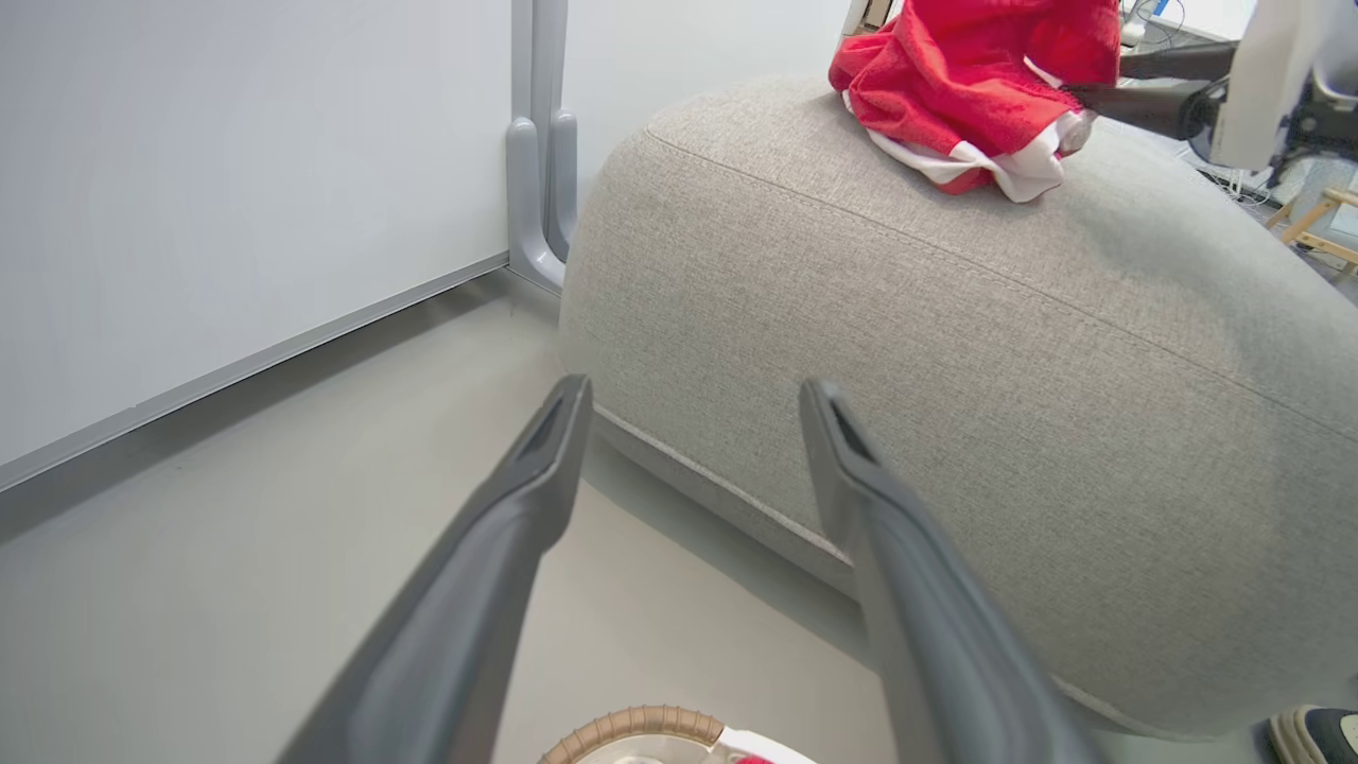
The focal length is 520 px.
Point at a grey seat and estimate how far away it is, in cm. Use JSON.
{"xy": [1086, 348], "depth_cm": 25.2}
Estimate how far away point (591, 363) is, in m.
0.40
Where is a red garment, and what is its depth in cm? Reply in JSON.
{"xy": [945, 88], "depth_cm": 26.8}
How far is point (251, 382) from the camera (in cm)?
50.0
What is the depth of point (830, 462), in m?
0.09
